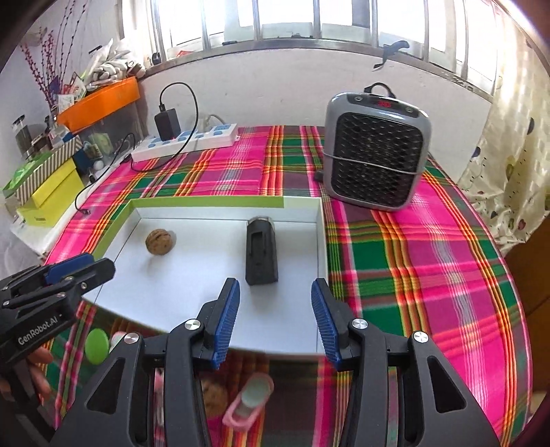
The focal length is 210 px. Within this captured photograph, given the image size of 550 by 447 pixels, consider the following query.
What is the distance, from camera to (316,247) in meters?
0.204

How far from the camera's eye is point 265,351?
11.3cm

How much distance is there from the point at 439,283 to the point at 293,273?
0.510 feet

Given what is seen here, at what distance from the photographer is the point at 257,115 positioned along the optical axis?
1.590 ft

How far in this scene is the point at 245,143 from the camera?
15.51 inches

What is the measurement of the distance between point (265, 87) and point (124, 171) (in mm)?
388

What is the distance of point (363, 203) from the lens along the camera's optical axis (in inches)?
9.11

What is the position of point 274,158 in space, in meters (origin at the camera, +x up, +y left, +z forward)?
(0.121, -0.002, 0.341)

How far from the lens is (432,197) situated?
258mm

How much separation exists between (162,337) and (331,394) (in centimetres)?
12.3

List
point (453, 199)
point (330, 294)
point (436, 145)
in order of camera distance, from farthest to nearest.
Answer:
point (436, 145) → point (453, 199) → point (330, 294)

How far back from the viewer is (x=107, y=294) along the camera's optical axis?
0.173m

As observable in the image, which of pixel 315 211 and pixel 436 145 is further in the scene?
pixel 436 145

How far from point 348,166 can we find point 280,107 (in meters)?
0.354

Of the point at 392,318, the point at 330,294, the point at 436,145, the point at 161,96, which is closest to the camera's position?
the point at 330,294

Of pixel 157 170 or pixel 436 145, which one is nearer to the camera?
pixel 157 170

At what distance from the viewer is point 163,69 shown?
1.320ft

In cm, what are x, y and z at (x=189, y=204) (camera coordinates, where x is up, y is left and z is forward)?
(3.0, 9.6, 22.8)

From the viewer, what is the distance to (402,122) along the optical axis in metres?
0.153

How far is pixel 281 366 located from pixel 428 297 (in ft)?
0.486

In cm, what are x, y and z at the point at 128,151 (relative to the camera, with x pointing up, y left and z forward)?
(22.4, 41.1, 46.4)

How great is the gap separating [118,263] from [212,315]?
0.201 metres

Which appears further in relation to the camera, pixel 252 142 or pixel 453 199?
pixel 252 142
